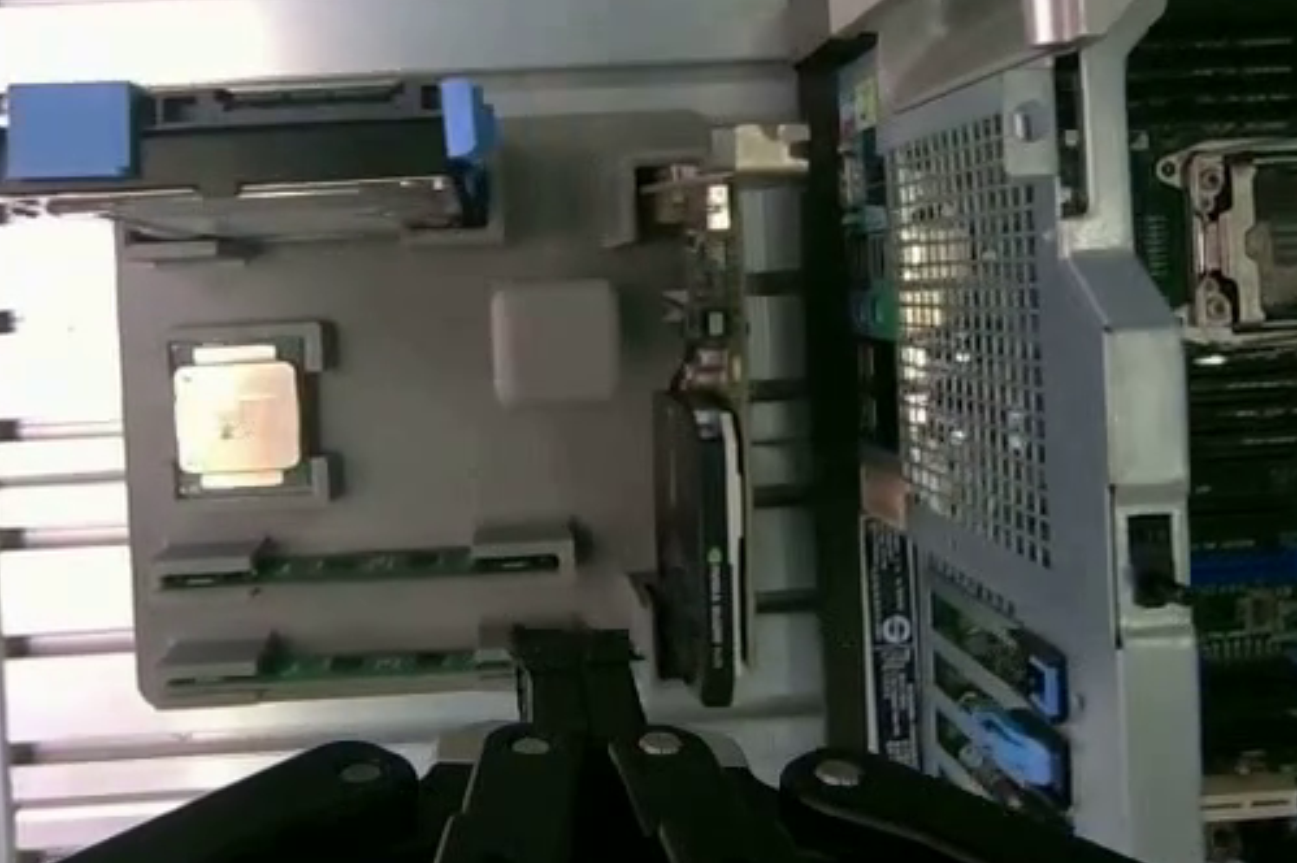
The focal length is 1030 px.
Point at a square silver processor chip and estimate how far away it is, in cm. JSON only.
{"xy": [232, 406], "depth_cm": 35.2}
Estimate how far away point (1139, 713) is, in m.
0.21
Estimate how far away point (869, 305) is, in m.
0.35
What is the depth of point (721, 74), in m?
0.38
